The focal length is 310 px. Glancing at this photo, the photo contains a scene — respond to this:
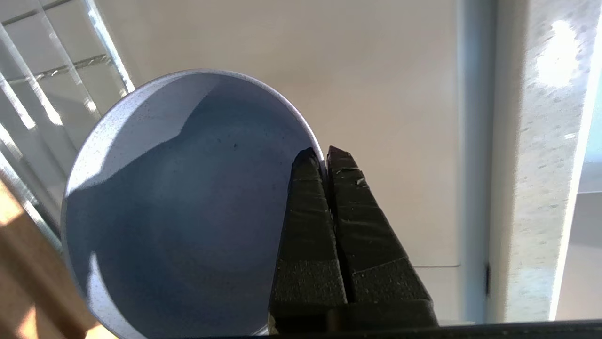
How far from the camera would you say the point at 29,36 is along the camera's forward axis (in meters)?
0.258

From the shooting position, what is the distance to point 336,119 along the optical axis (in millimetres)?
243

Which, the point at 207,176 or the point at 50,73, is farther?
the point at 50,73

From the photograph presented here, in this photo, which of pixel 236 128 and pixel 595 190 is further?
pixel 595 190

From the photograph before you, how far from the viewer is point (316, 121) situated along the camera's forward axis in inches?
9.71

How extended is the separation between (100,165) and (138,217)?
3.3 centimetres

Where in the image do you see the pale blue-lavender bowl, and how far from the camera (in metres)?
[183,202], 0.173 metres

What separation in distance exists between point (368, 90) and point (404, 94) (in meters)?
0.027

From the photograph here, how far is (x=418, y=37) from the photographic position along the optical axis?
0.203 m

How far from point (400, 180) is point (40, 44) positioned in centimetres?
32.3

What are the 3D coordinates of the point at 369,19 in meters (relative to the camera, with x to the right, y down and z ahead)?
(0.048, -0.103, 0.203)

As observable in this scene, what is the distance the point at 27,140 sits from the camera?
1.047ft

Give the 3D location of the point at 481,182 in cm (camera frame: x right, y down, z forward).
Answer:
(14.7, 0.7, 24.4)

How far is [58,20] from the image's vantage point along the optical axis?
246mm

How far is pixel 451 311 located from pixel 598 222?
599mm

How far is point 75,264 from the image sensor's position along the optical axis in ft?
0.444

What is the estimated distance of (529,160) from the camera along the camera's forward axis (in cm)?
21.5

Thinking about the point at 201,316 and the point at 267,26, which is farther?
the point at 267,26
